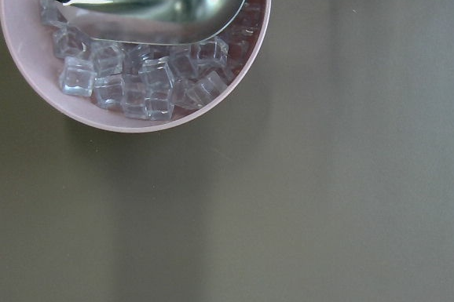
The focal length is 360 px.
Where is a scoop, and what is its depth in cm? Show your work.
Position in the image: (151, 13)
Opposite edges: (62, 13), (236, 13)
Span in the image = 236 - 62 = 174 px
Physical span ≈ 13.6 cm
Depth = focal length × physical span / span in the image = 360 × 13.6 / 174 = 28.1 cm
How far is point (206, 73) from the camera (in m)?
0.298
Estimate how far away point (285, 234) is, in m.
0.362
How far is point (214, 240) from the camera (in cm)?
36.4
